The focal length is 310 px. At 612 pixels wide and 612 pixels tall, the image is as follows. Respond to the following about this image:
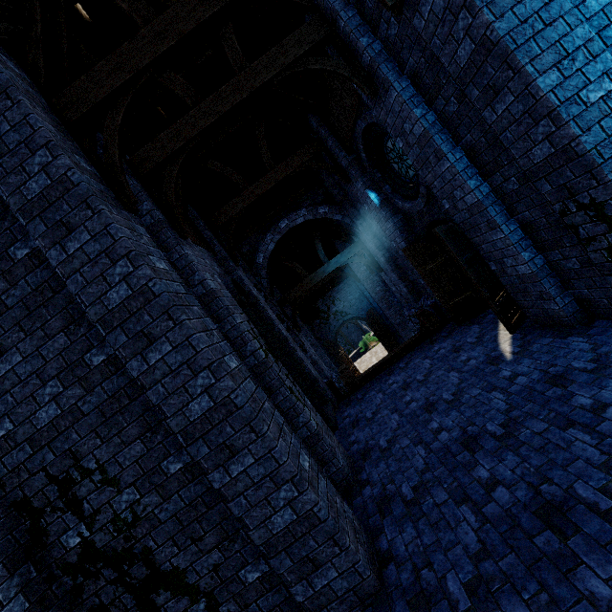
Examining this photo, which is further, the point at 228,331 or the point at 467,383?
the point at 467,383

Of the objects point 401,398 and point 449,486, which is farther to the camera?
point 401,398

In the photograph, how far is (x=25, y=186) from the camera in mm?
3320

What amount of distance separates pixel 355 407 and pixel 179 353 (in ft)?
19.9

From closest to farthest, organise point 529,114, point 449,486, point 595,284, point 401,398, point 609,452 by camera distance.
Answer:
point 609,452 → point 529,114 → point 449,486 → point 595,284 → point 401,398

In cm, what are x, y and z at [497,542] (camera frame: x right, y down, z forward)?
(184, 227, 294)

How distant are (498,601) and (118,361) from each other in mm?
4334

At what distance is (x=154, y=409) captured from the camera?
141 inches

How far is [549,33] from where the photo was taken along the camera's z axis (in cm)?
318

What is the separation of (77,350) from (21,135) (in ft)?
7.96

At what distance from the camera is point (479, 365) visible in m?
5.99

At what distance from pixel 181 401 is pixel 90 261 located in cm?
180

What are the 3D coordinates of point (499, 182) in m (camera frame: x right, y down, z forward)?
(3.05, -1.95, 4.82)

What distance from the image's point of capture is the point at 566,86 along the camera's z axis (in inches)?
125

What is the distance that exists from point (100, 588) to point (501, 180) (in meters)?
7.69

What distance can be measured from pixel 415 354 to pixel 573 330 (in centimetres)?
410

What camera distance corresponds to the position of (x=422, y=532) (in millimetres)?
3574

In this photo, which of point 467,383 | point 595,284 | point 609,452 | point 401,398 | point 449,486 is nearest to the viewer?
point 609,452

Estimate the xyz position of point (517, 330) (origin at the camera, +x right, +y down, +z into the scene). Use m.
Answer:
(4.31, 0.50, 6.23)

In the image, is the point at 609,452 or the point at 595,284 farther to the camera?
the point at 595,284

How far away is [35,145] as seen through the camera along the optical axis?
10.9 ft

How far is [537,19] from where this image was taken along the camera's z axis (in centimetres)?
318

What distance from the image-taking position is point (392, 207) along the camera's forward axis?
8906mm
